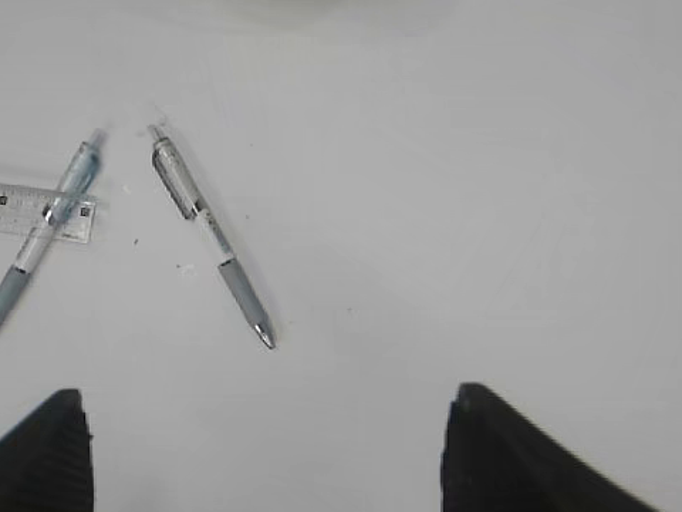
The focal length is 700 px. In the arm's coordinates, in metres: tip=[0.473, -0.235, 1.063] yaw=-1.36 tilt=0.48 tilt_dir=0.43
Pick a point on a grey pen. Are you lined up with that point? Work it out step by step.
Grey pen: pixel (171, 167)
Where the gripper would land: (306, 323)
Gap right in the image ≈ -0.079 m
Gap up in the image ≈ 0.091 m
Image right, in the arm's axes = (cos(yaw), sin(yaw)) = (cos(-1.36), sin(-1.36)) = (0.209, -0.978)
Image up, in the arm's axes = (-sin(yaw), cos(yaw)) = (0.978, 0.209)
Move = gap right · image right + gap up · image up = -0.079 · (0.209, -0.978) + 0.091 · (0.978, 0.209) = (0.072, 0.096) m
New position = tip + move = (0.473, -0.235) + (0.072, 0.096) = (0.545, -0.139) m
Length of the move = √(0.072² + 0.096²) = 0.120 m
Lined up (within 0.02 m)? 0.120 ≥ 0.02, so no
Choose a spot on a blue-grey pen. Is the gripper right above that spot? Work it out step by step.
Blue-grey pen: pixel (83, 169)
Where the gripper would land: (306, 323)
Gap right in the image ≈ -0.132 m
Gap up in the image ≈ 0.091 m
Image right, in the arm's axes = (cos(yaw), sin(yaw)) = (cos(-1.36), sin(-1.36)) = (0.209, -0.978)
Image up, in the arm's axes = (-sin(yaw), cos(yaw)) = (0.978, 0.209)
Move = gap right · image right + gap up · image up = -0.132 · (0.209, -0.978) + 0.091 · (0.978, 0.209) = (0.061, 0.148) m
New position = tip + move = (0.473, -0.235) + (0.061, 0.148) = (0.534, -0.087) m
Length of the move = √(0.061² + 0.148²) = 0.160 m
Lined up (within 0.02 m)? 0.160 ≥ 0.02, so no
